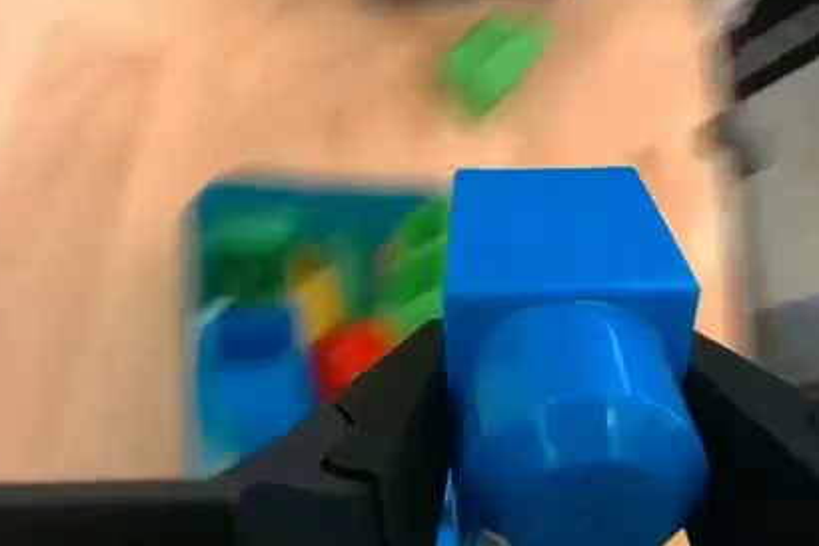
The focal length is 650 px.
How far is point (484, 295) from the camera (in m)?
0.08
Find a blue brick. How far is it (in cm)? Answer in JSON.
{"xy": [562, 341], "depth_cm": 7.9}
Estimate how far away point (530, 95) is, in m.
0.41
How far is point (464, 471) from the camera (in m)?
0.08
